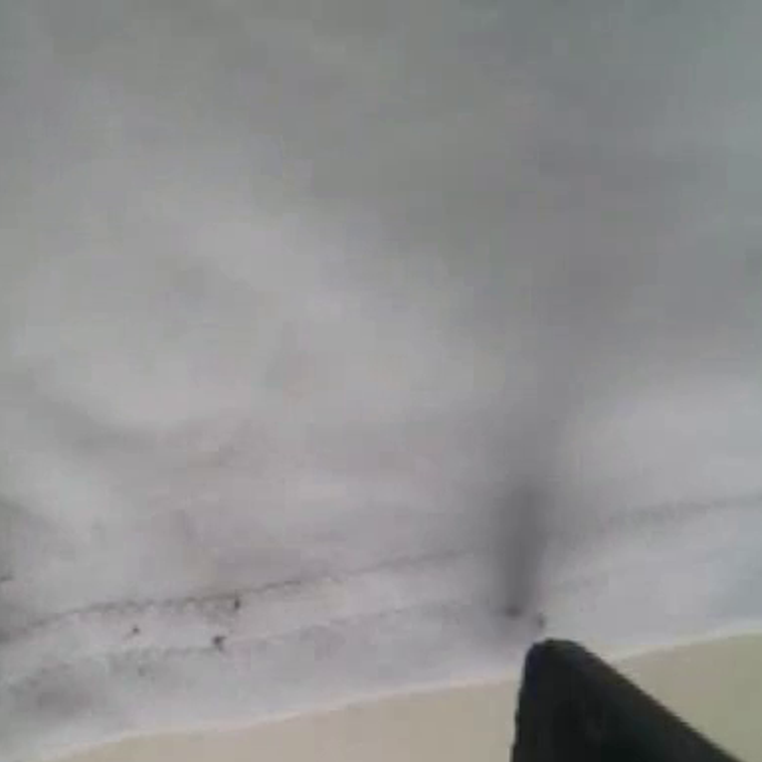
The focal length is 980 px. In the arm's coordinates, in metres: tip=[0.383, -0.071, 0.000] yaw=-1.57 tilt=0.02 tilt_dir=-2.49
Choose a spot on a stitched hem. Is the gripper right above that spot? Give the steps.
Stitched hem: at (213, 637)
Spot straight below the gripper: (240, 614)
Gap right in the picture ≈ -0.004 m
Gap up in the picture ≈ -0.004 m
Picture right, in the arm's axes = (cos(yaw), sin(yaw)) = (cos(-1.57), sin(-1.57)) = (0.001, -1.000)
Picture up, in the arm's axes = (-sin(yaw), cos(yaw)) = (1.000, 0.001)
Move = gap right × picture right + gap up × picture up = -0.004 × (0.001, -1.000) + (-0.004) × (1.000, 0.001) = (-0.004, 0.004) m
New position = tip + move = (0.383, -0.071) + (-0.004, 0.004) = (0.379, -0.067) m
Length of the move = √((-0.004)² + 0.004²) = 0.006 m
Lined up (within 0.02 m)? 0.006 < 0.02, so yes
